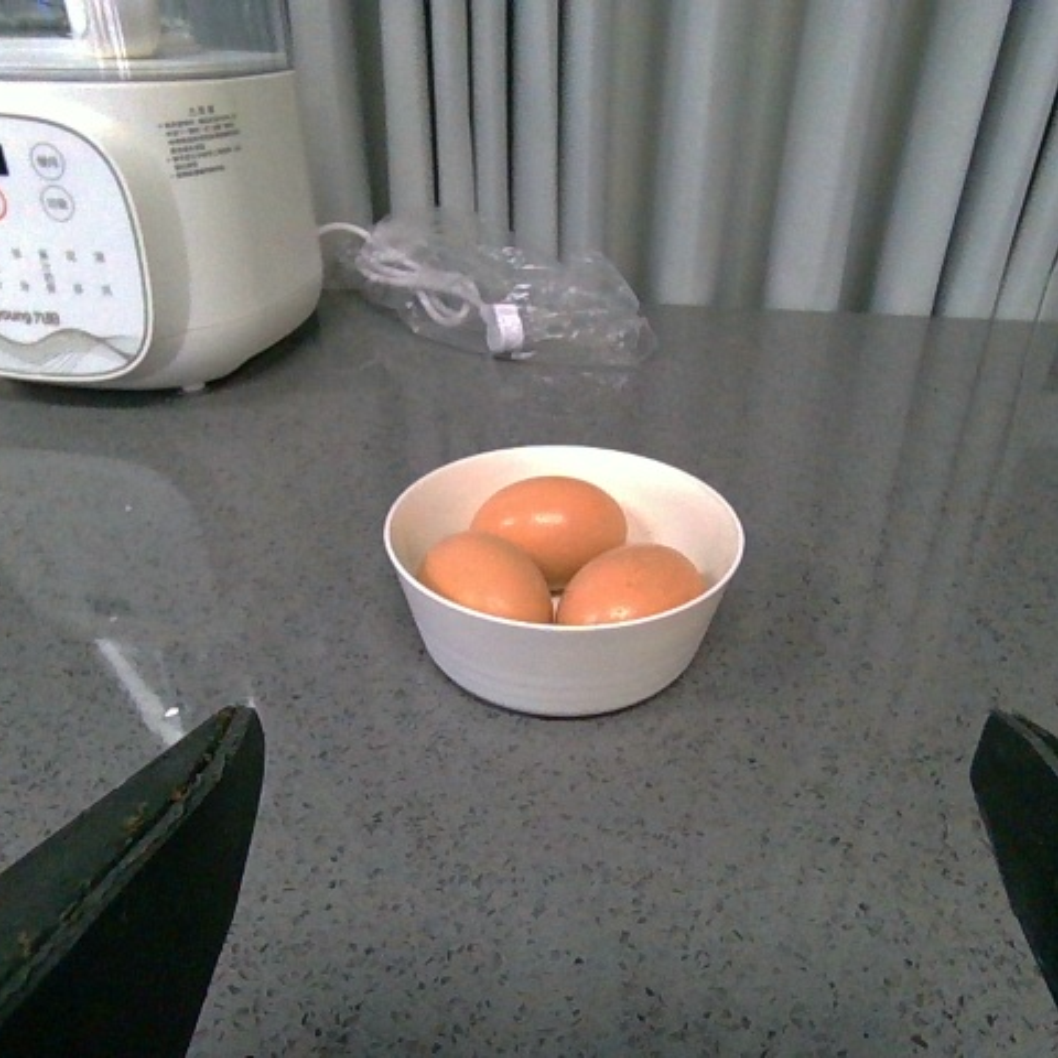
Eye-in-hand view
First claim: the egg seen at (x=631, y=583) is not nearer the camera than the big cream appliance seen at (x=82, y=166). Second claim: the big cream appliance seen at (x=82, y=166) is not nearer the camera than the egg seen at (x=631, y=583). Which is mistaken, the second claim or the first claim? the first claim
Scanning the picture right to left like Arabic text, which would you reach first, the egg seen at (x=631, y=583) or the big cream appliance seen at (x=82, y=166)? the egg
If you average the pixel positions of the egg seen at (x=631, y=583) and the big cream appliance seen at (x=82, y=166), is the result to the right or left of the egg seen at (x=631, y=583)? left
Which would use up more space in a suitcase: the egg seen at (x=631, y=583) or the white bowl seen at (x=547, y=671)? the white bowl
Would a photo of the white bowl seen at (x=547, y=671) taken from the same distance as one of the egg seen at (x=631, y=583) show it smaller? no
